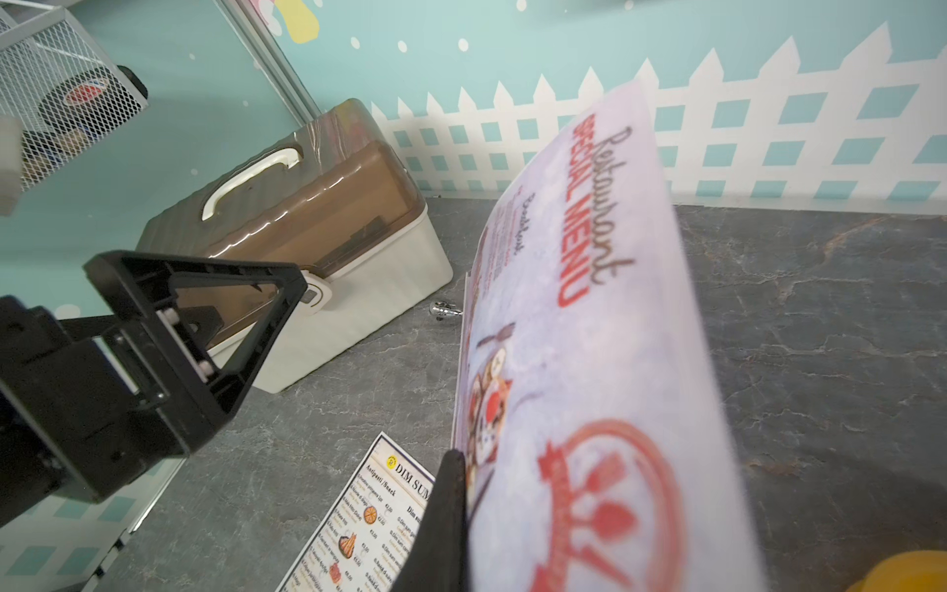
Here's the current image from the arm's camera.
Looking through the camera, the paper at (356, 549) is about 33.7 cm away.
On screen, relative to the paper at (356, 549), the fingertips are higher.
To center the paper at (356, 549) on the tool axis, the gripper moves 11.2 cm left and 28.5 cm down.
